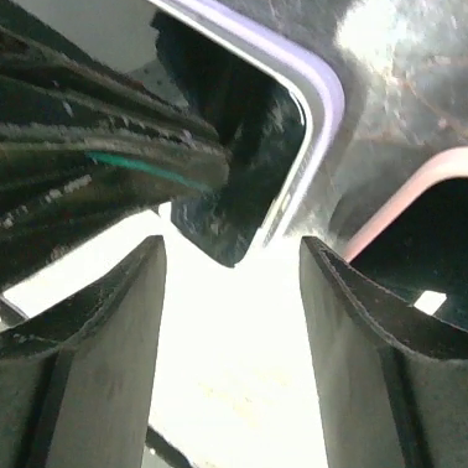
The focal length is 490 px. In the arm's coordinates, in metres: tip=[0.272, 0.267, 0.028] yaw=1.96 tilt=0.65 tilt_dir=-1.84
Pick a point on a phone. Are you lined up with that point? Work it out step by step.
Phone: pixel (271, 98)
Going straight down, the gripper lands at: (239, 243)
Offset right in the image ≈ 0.011 m
Offset up in the image ≈ 0.048 m
Image right, in the arm's axes = (cos(yaw), sin(yaw)) = (cos(1.96), sin(1.96)) = (-0.379, 0.925)
Image up, in the arm's axes = (-sin(yaw), cos(yaw)) = (-0.925, -0.379)
Move = offset right × image right + offset up × image up = 0.011 × (-0.379, 0.925) + 0.048 × (-0.925, -0.379) = (-0.049, -0.008) m
Target = tip + move = (0.272, 0.267) + (-0.049, -0.008) = (0.223, 0.259) m
Distance to move = √((-0.049)² + (-0.008)²) = 0.050 m
Lined up (within 0.02 m)? 0.050 ≥ 0.02, so no
